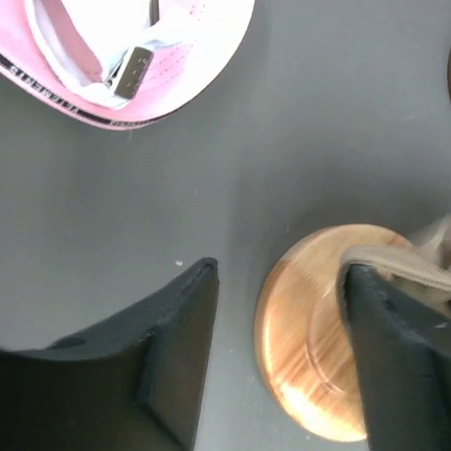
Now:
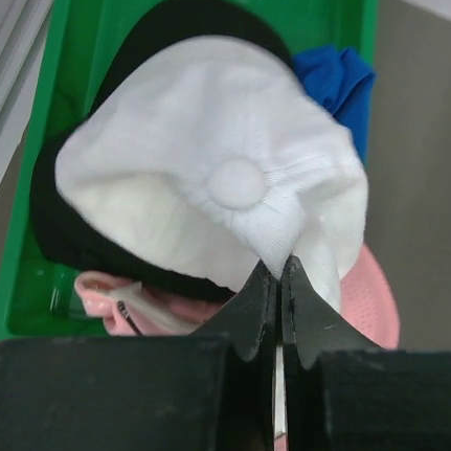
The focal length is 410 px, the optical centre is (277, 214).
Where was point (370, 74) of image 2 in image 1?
out of view
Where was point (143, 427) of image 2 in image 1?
on the gripper
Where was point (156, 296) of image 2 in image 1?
out of view
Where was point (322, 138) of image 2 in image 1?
out of view
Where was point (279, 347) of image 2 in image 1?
on the gripper
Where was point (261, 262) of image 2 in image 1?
moved
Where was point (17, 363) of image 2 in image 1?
on the gripper
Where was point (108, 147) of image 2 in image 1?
out of view
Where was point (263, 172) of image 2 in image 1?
out of view
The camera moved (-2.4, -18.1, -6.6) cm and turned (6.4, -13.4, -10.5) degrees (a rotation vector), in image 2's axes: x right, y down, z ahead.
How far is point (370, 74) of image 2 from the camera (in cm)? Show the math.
In image 1: out of view, so can't triangulate
Depth ≈ 30.5 cm
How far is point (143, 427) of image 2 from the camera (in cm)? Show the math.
In image 1: it moves with the camera, so can't triangulate
Depth ≈ 3.0 cm
